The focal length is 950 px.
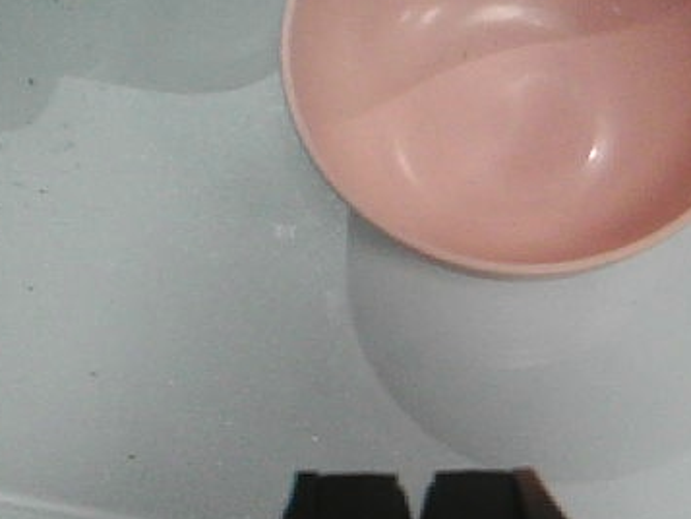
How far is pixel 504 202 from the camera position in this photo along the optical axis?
0.988ft

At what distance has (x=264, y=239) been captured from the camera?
0.316m

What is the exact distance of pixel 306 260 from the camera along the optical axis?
1.024 feet

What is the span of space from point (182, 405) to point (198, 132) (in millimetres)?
94

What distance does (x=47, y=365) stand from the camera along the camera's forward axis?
1.011 ft

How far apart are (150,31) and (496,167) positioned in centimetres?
13.3

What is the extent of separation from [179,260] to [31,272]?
48 mm

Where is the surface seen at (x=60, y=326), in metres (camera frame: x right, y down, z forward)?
(-0.091, 0.022, 0.312)

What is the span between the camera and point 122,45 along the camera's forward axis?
0.344 meters

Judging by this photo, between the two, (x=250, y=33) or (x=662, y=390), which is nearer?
(x=662, y=390)

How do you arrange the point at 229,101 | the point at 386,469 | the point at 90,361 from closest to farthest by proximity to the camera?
the point at 386,469, the point at 90,361, the point at 229,101

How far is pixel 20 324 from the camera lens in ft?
1.028

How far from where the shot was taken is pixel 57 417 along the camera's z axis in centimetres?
30.2

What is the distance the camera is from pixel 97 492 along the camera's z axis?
29.3 centimetres

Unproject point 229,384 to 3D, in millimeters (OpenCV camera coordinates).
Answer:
(-36, 39, 301)

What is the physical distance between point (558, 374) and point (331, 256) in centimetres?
8.2

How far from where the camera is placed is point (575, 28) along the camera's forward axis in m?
0.315

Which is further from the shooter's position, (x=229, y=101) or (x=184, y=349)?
(x=229, y=101)

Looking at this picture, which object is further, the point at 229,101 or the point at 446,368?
the point at 229,101

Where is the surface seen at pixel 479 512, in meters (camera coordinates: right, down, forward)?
(0.014, 0.027, 0.100)

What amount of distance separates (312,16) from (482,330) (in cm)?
10.8

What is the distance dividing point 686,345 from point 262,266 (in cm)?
13.7

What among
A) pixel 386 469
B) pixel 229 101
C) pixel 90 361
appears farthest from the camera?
pixel 229 101
